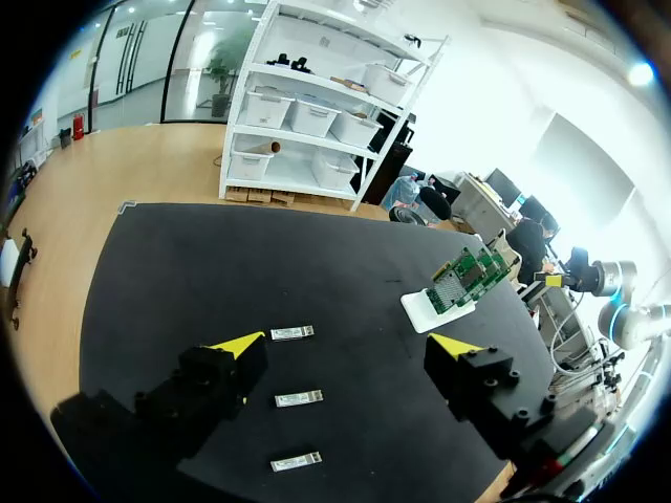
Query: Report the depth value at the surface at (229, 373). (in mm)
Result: 66 mm
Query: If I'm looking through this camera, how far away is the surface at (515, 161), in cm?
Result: 239 cm
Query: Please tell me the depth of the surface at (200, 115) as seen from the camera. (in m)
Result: 2.10 m
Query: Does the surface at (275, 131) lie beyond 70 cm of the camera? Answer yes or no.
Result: yes
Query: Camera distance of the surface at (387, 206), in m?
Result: 2.27 m
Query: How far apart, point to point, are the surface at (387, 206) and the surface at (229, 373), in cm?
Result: 233 cm
